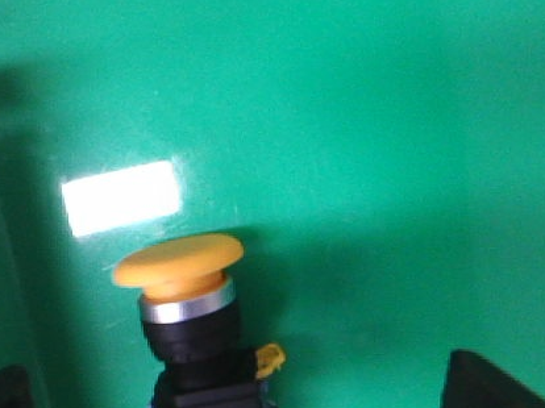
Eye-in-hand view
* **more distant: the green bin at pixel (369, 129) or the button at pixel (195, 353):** the green bin
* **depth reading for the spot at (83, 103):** 0.204 m
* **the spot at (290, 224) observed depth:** 0.208 m
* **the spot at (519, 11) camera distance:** 0.207 m
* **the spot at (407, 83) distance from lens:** 0.207 m
